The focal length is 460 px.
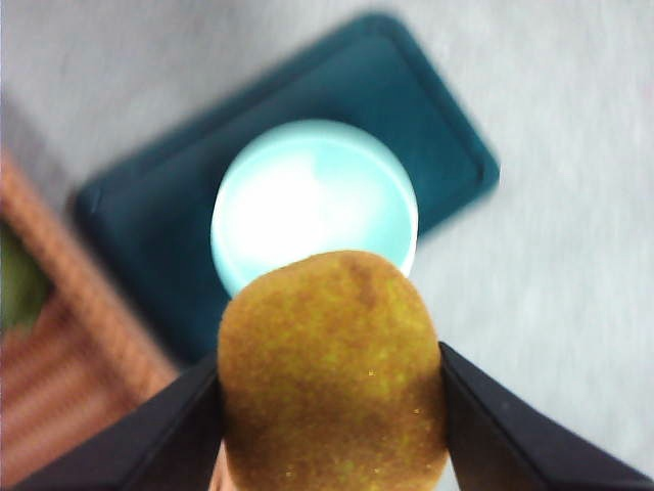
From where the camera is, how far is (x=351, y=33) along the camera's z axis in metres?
0.34

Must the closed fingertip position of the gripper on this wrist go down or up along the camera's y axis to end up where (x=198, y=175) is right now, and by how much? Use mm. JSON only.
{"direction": "up", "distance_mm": 79}

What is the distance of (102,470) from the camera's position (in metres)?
0.07

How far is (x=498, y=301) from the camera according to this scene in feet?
1.12

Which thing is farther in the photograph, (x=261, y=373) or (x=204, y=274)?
(x=204, y=274)

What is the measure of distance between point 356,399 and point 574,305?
307mm

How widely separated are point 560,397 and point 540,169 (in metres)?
0.17

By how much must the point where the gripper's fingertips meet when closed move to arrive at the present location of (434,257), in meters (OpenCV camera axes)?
(0.072, -0.022, 0.216)

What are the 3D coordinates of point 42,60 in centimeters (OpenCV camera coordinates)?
(-20.1, -12.7, 31.9)

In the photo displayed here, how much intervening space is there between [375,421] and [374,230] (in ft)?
0.71

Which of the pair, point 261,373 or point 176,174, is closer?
point 261,373

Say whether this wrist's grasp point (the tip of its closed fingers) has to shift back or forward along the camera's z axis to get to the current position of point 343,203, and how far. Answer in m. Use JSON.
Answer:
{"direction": "forward", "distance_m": 0.189}

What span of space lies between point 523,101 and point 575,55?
56 millimetres

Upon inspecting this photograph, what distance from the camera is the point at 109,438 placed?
8.0cm

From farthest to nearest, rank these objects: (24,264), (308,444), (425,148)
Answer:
(425,148)
(24,264)
(308,444)

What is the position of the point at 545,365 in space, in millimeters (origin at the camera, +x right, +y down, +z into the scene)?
(155, 88, 343)

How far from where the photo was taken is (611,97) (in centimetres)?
35.5

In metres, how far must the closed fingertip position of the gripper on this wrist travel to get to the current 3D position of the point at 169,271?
0.22

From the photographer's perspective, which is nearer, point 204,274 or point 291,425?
point 291,425

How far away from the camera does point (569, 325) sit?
1.135ft

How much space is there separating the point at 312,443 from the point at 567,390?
31.3 centimetres

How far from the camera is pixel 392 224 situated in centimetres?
29.3

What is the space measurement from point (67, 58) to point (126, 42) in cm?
4.1

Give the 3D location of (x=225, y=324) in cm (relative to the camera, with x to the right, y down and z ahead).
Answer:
(-2.5, 1.8, 10.6)

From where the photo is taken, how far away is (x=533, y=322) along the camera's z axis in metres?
0.34

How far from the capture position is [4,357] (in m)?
0.30

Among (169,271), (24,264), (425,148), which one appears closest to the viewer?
(24,264)
